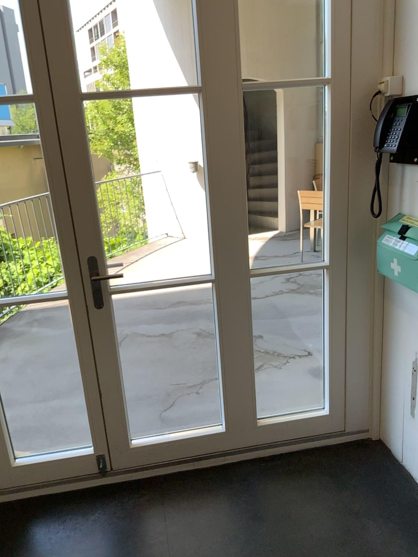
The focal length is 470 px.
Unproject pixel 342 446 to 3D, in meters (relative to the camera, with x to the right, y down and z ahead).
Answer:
(0.67, 0.87, 2.34)

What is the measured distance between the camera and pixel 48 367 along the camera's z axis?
305 cm

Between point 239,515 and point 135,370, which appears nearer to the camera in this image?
point 239,515

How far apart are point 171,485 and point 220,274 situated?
39.7 inches

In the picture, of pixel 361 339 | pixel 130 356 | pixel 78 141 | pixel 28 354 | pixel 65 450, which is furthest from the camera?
pixel 130 356

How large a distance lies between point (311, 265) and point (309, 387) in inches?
32.6

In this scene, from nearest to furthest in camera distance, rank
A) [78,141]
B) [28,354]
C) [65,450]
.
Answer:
[78,141] → [65,450] → [28,354]

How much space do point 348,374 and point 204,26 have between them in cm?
168

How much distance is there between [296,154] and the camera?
121 inches

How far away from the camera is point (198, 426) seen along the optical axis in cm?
250

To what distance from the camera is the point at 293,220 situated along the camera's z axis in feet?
11.8

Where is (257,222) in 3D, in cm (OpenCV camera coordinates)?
(44, -45, 419)

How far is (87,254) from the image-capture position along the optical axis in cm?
193

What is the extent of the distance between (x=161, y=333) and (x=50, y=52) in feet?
7.96

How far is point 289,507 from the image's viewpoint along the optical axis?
1.98m

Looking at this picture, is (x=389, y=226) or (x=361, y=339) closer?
(x=389, y=226)

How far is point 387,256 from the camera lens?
82.0 inches

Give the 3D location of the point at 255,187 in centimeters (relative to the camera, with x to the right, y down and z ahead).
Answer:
(41, -74, 406)

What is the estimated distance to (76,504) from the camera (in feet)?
6.84

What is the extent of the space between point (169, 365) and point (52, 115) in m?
1.92

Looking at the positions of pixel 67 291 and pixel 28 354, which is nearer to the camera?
pixel 67 291

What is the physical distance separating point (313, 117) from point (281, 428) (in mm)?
1842

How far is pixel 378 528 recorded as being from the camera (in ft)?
6.05
